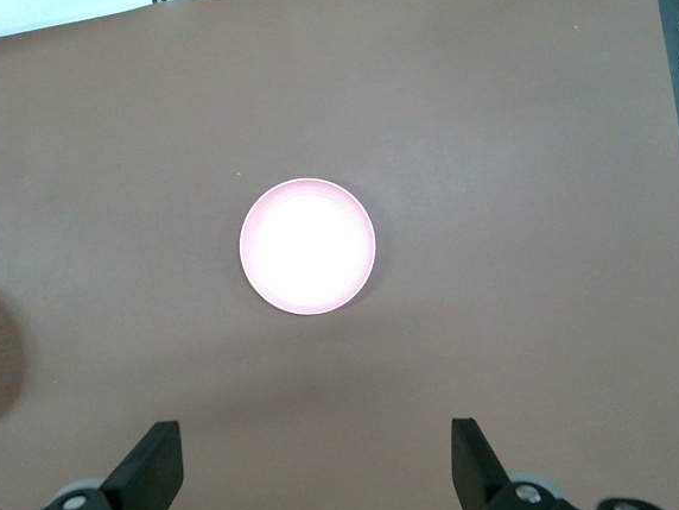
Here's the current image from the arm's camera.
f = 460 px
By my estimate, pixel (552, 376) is 69.1 centimetres from the camera.
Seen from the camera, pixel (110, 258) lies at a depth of 70.3 centimetres.
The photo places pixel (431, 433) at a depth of 69.8 centimetres.
